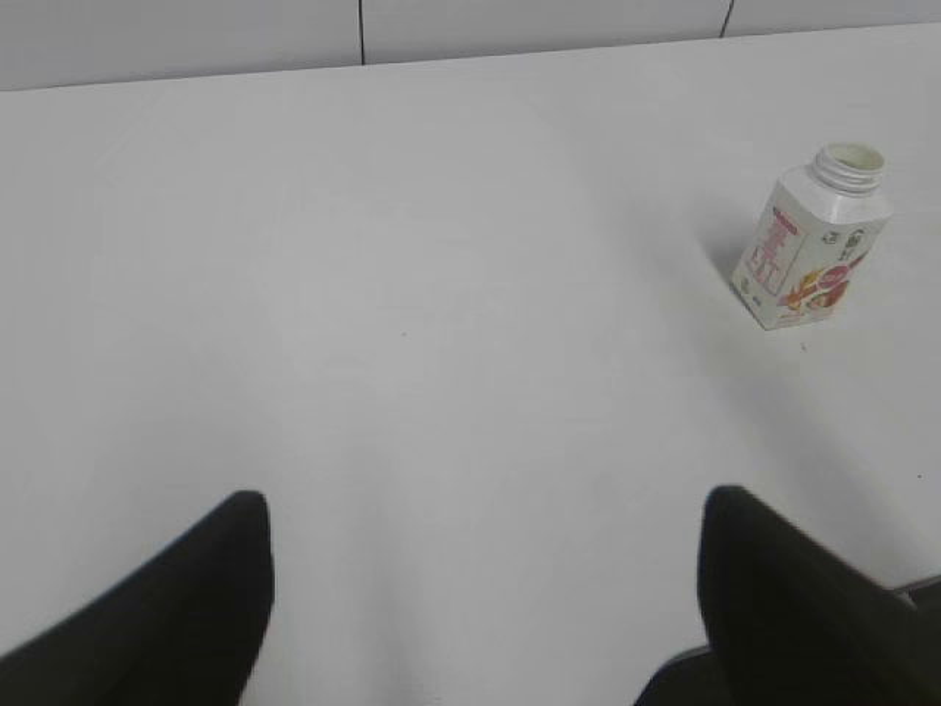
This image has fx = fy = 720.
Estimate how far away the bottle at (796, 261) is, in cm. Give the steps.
Real size ≈ 12.5 cm
Opposite edges: (760, 324), (864, 146)
Size in the image = √((864 − 760)² + (324 − 146)²) = 206 px
Distance from the camera = focal length × real size ÷ size in the image = 720 × 12.5 ÷ 206 = 43.7 cm
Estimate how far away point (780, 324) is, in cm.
48.9
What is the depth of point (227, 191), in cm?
54.9
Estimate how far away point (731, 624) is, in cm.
10.5
